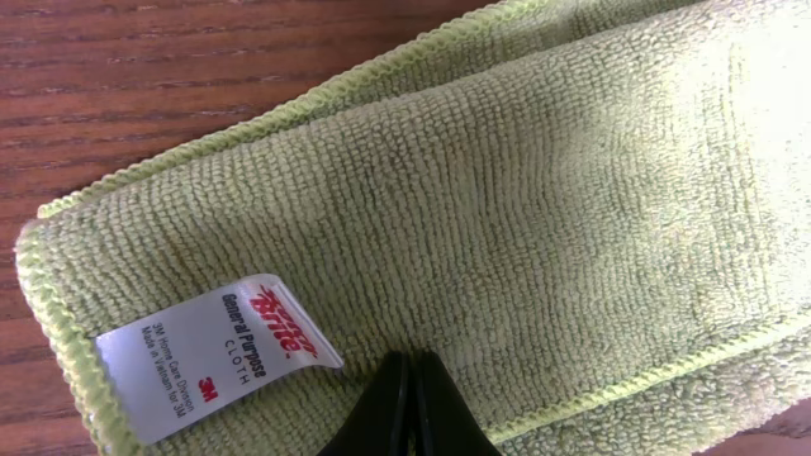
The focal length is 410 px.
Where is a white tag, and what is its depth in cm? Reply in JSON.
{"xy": [209, 348], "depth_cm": 8.3}
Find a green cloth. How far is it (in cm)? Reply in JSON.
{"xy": [520, 203], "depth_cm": 9.0}
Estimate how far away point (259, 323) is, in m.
0.084
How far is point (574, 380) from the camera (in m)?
0.094
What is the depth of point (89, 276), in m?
0.081
